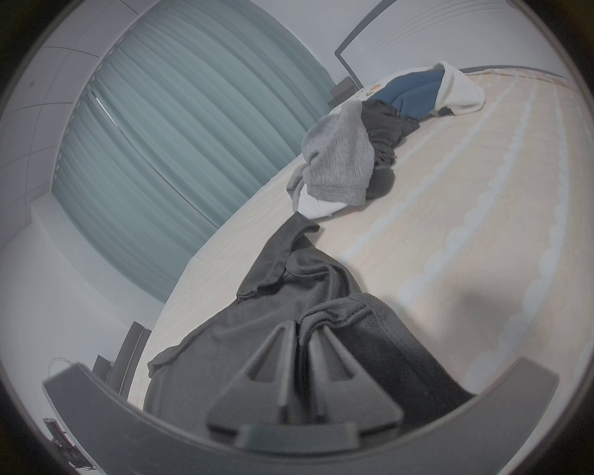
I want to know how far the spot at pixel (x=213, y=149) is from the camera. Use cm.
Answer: Around 116.4 cm.
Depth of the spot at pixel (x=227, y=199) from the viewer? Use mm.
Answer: The spot at pixel (x=227, y=199) sits about 1392 mm away.
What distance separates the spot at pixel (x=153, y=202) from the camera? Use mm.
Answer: I'd say 1232 mm.
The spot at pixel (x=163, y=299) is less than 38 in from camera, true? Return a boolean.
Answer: false
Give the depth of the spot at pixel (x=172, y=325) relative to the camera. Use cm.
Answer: 43.0 cm.
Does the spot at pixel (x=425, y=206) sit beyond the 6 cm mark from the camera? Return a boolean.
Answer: true
